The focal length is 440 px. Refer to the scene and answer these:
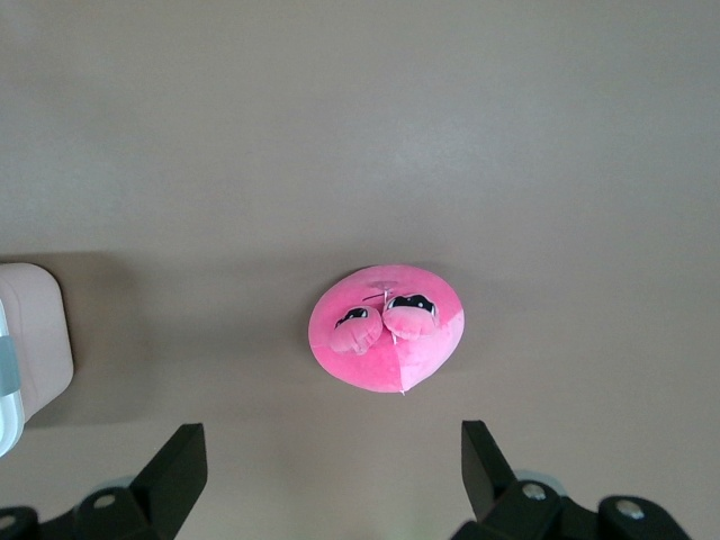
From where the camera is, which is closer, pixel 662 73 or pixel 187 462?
pixel 187 462

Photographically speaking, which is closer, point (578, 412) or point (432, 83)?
point (432, 83)

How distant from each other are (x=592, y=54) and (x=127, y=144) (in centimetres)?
61.5

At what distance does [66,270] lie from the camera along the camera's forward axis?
1.990 ft

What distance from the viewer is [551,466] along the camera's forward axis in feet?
2.12

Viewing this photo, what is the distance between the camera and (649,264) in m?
0.59

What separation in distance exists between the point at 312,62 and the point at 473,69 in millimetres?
206

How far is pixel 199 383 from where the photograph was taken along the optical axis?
0.63 meters

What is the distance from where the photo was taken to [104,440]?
2.135ft

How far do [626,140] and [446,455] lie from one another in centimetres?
50.5

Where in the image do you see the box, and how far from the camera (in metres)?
(32, 338), 0.528 metres

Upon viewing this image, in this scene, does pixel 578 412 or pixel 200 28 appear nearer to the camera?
pixel 200 28

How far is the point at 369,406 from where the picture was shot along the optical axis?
63.6 cm

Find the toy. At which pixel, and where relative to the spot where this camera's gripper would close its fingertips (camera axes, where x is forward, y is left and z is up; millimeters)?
[387, 325], offset (271, -36, 6)

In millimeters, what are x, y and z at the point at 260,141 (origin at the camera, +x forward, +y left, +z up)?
(573, 135, 172)

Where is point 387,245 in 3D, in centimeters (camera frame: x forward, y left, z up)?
(59.5, -3.4, 3.5)

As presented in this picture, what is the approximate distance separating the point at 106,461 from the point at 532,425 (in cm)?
64.4

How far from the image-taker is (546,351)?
24.28 inches

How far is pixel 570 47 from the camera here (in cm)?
54.7
